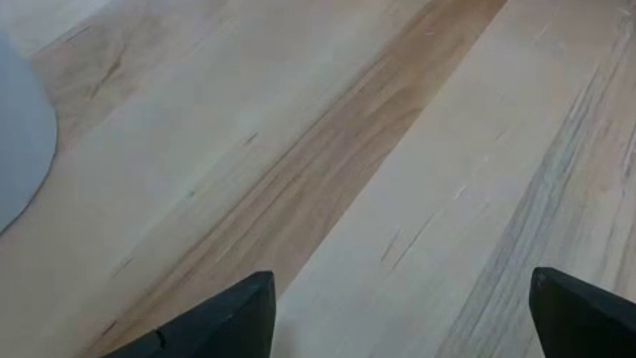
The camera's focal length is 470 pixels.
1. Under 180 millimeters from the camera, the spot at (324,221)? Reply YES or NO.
YES.
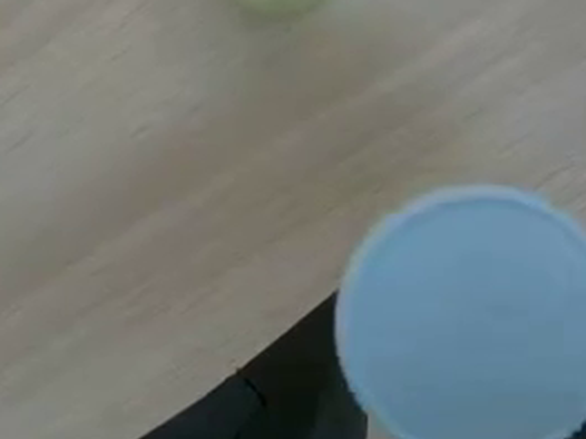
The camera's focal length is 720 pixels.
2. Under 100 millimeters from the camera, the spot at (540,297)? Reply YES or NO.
YES.
